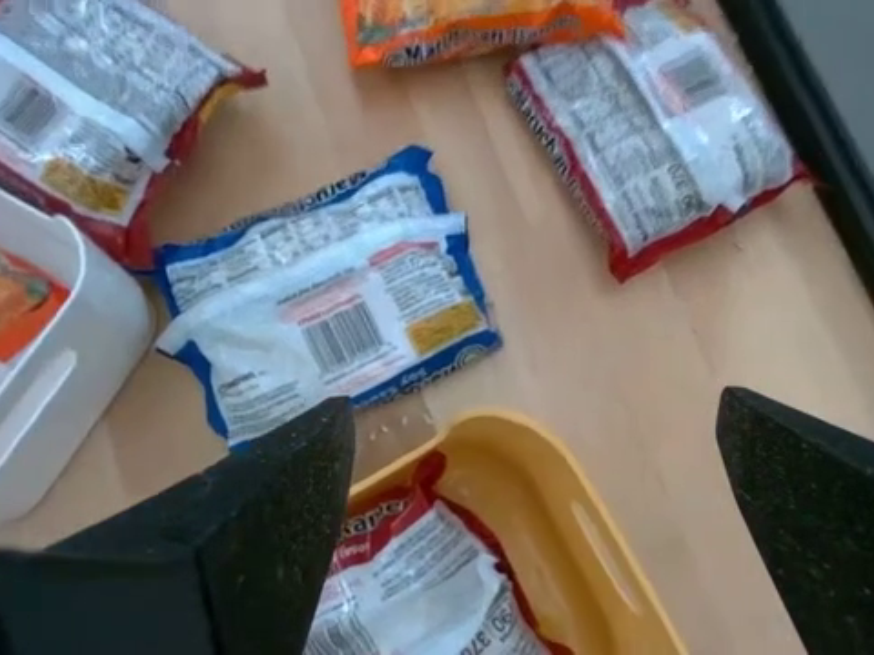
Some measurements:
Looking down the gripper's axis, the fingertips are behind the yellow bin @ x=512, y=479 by 5.1 inches.
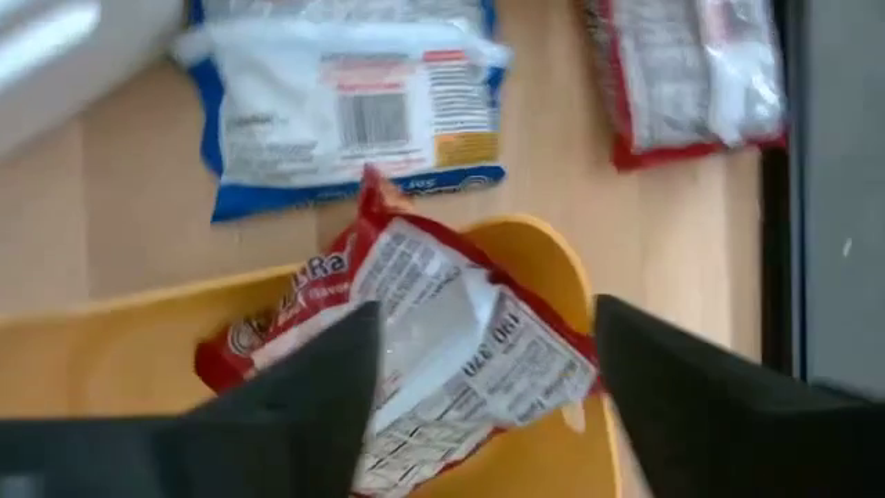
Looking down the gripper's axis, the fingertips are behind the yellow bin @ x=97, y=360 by 2.3 inches.
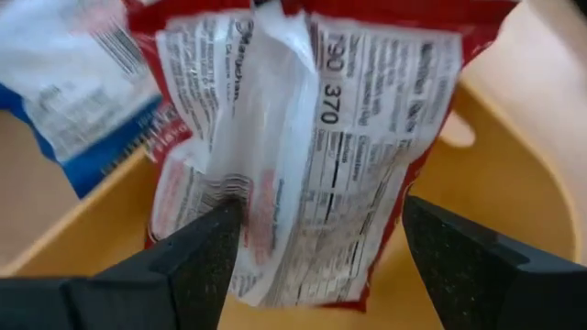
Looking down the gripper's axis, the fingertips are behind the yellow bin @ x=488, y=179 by 0.3 inches.
